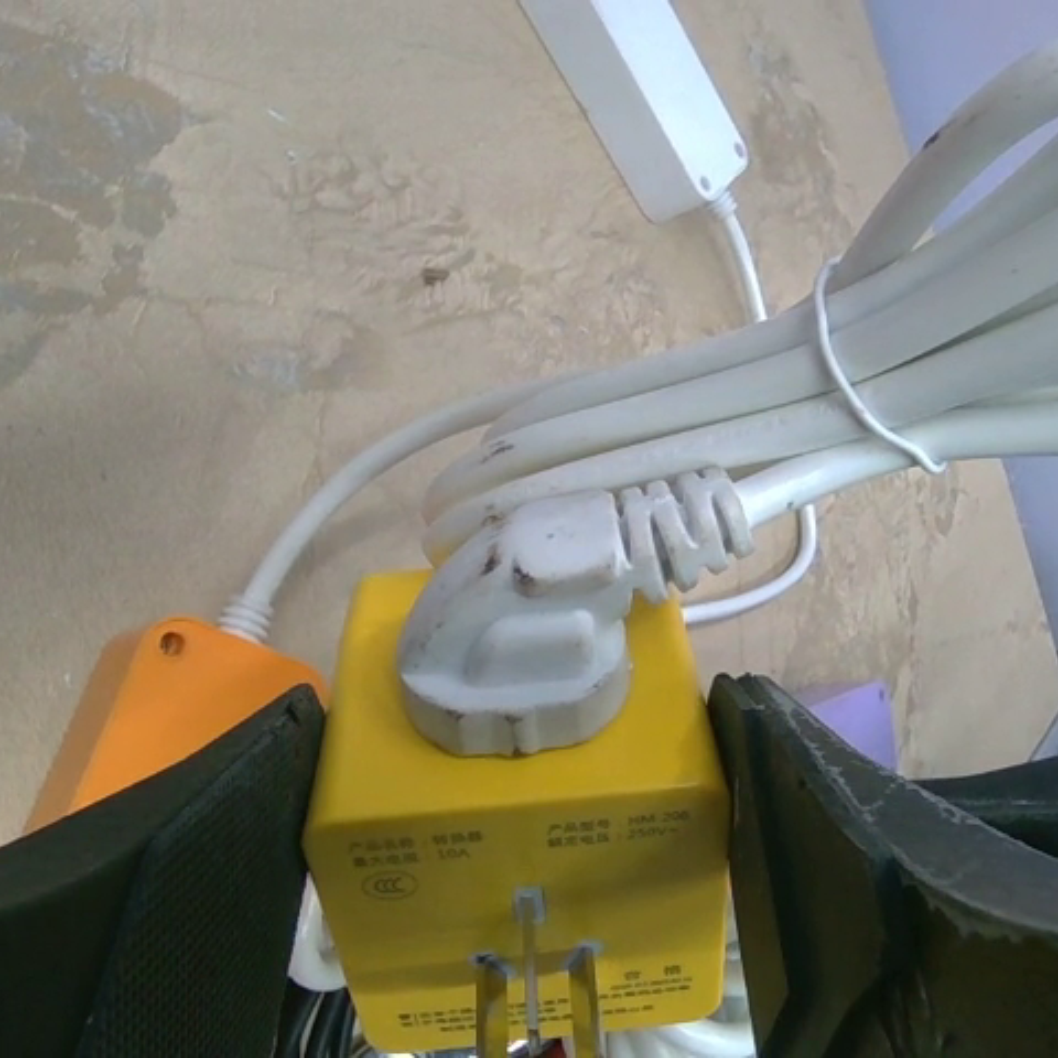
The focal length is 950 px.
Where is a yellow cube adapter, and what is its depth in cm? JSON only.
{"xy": [512, 869], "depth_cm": 13.4}
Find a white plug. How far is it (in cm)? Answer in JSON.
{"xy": [622, 49], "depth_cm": 36.8}
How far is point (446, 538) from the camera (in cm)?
14.0
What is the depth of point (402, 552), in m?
0.304
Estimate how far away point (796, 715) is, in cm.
13.1
